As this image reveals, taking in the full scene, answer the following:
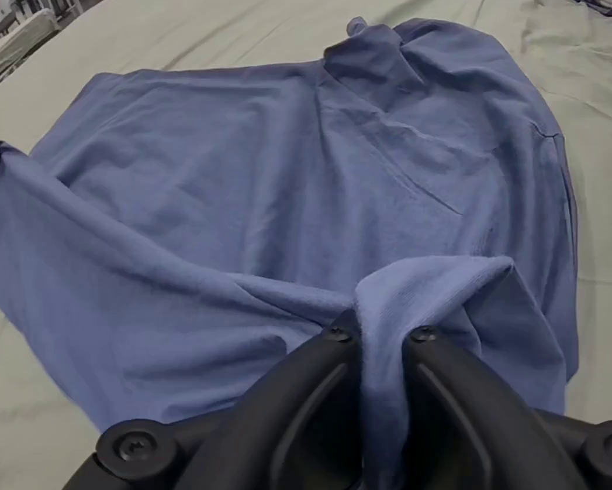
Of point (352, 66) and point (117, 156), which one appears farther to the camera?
point (117, 156)

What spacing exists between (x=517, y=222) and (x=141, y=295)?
239 mm

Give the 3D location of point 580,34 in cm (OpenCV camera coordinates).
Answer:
(32.5, -24.4, 24.6)

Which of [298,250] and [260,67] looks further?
[260,67]

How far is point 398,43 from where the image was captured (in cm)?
23.0

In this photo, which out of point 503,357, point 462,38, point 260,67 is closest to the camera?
point 503,357

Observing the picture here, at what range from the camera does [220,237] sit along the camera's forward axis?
0.23m

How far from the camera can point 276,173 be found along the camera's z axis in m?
0.23

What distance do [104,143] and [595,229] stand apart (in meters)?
0.45

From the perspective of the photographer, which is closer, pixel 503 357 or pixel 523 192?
pixel 503 357

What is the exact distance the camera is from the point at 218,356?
17.5 centimetres

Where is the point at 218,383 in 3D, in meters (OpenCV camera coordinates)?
(-0.050, 0.076, 0.174)

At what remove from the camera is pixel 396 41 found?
0.23 m

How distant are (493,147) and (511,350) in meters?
0.13

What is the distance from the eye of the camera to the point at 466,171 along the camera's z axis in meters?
0.18

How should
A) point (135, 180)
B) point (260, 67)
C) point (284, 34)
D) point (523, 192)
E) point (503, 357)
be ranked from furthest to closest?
point (284, 34)
point (260, 67)
point (135, 180)
point (523, 192)
point (503, 357)

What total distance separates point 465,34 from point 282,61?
0.20 m

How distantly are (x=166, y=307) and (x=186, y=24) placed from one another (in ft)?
1.72

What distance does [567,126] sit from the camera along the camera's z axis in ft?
0.64

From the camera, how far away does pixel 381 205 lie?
0.625 ft

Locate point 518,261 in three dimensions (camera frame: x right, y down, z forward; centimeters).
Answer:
(10.6, 1.2, 14.6)

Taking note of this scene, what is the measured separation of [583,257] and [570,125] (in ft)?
0.40

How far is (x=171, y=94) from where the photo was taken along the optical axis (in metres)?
0.34
